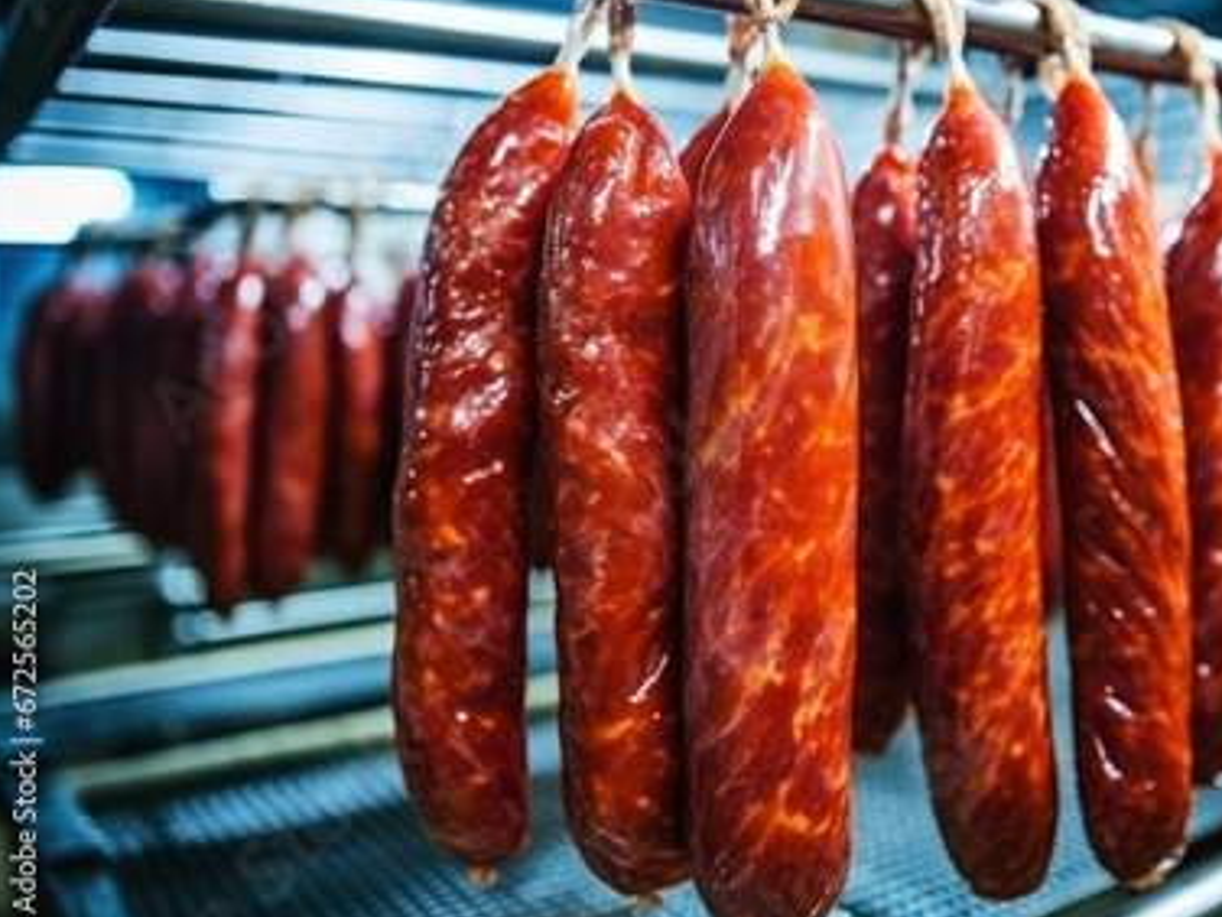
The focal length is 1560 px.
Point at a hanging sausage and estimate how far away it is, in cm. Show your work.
Position in the image: (1116, 469)
Edges: (1064, 1), (1148, 886)
Apparent span = √((1148 - 1064)² + (886 - 1)²) = 889 px
True span ≈ 32.0 cm
Depth = focal length · true span / apparent span = 1560 · 32.0 / 889 = 56.2 cm
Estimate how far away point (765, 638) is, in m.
0.475
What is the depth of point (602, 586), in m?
0.488
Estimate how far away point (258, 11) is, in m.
0.609
